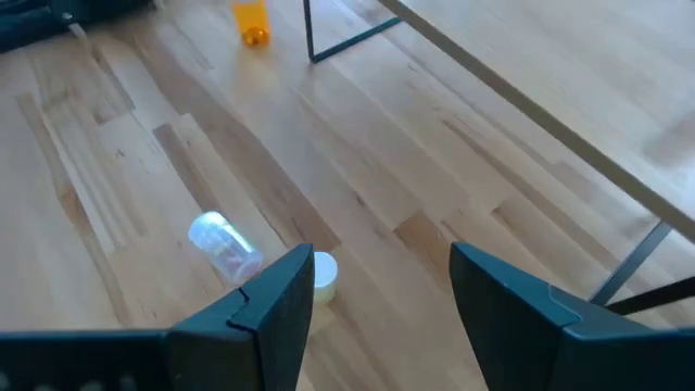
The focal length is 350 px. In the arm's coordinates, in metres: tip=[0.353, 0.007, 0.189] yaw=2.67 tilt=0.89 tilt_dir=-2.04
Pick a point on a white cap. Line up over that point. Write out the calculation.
White cap: pixel (324, 261)
Going straight down, the gripper lands at: (368, 347)
Error right in the picture ≈ -0.033 m
Error up in the picture ≈ 0.048 m
Picture right, in the arm's axes = (cos(yaw), sin(yaw)) = (cos(2.67), sin(2.67)) = (-0.891, 0.454)
Picture up, in the arm's axes = (-sin(yaw), cos(yaw)) = (-0.454, -0.891)
Move = error right × picture right + error up × picture up = -0.033 × (-0.891, 0.454) + 0.048 × (-0.454, -0.891) = (0.008, -0.058) m
Target = tip + move = (0.353, 0.007) + (0.008, -0.058) = (0.361, -0.051) m
Length of the move = √(0.008² + (-0.058)²) = 0.059 m
Lined up to begin with (within 0.02 m)? 0.059 ≥ 0.02, so no
